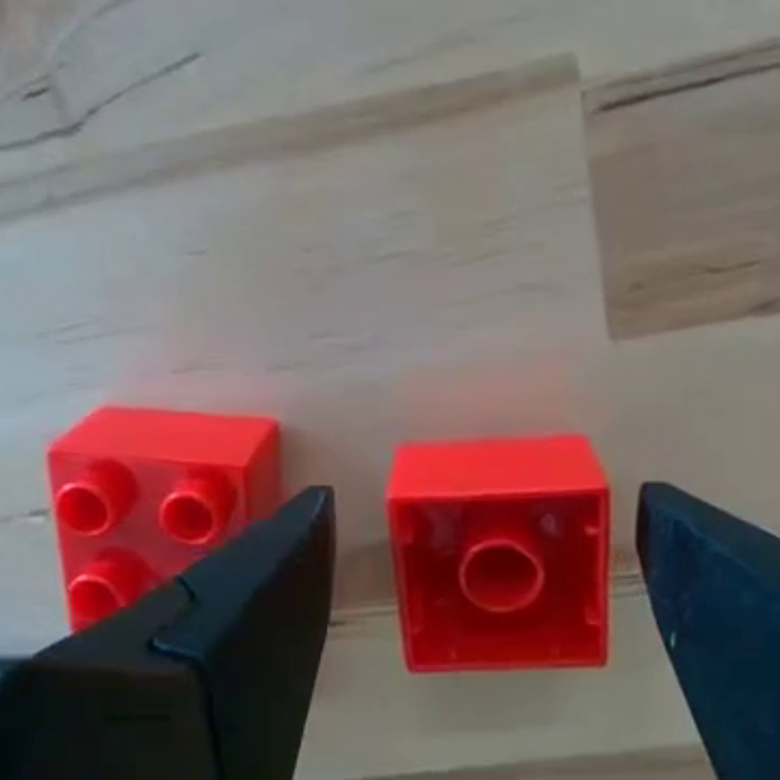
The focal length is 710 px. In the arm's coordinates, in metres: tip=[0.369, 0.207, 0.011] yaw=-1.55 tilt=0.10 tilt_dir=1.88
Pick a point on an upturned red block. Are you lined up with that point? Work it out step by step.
Upturned red block: at (495, 549)
Spot straight below the gripper: (495, 512)
Gap right in the picture ≈ 0.000 m
Gap up in the picture ≈ -0.003 m
Picture right, in the arm's axes = (cos(yaw), sin(yaw)) = (cos(-1.55), sin(-1.55)) = (0.021, -1.000)
Picture up, in the arm's axes = (-sin(yaw), cos(yaw)) = (1.000, 0.021)
Move = gap right * picture right + gap up * picture up = 0.000 * (0.021, -1.000) + (-0.003) * (1.000, 0.021) = (-0.003, 0.000) m
New position = tip + move = (0.369, 0.207) + (-0.003, 0.000) = (0.366, 0.207) m
Length of the move = sqrt((-0.003)^2 + 0.000^2) = 0.003 m
Lined up (within 0.02 m)? 0.003 < 0.02, so yes
